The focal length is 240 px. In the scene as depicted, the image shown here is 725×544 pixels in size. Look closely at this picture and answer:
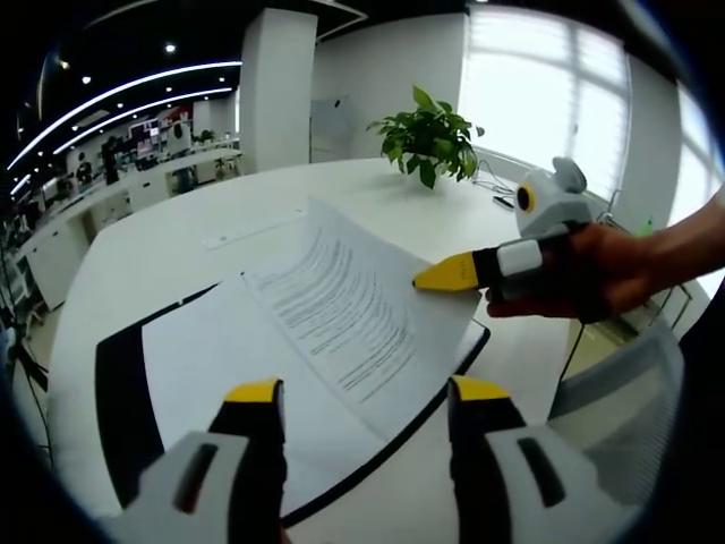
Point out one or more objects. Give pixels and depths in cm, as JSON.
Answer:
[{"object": "lifted page", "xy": [341, 307], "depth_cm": 28.9}]

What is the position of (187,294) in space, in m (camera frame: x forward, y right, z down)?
(0.291, -0.273, 0.034)

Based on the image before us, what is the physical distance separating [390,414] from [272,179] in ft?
2.981

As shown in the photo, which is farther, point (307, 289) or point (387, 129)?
point (387, 129)

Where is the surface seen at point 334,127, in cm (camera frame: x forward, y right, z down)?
(288.5, -42.7, -201.4)

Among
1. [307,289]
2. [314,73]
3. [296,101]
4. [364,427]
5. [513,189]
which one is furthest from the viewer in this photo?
[314,73]

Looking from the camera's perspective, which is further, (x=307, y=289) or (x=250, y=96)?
(x=250, y=96)

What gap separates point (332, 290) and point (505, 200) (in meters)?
0.963

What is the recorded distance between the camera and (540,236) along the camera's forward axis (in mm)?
143

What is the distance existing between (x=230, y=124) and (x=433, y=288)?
7.875 metres

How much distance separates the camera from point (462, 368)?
0.768ft

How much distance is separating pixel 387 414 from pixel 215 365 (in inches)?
7.19

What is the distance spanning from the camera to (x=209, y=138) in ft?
12.595

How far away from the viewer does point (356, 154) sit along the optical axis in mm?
2909

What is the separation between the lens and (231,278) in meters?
0.319

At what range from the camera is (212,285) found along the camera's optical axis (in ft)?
1.031

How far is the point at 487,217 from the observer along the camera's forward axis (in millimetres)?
660

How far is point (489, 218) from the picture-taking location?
0.655m
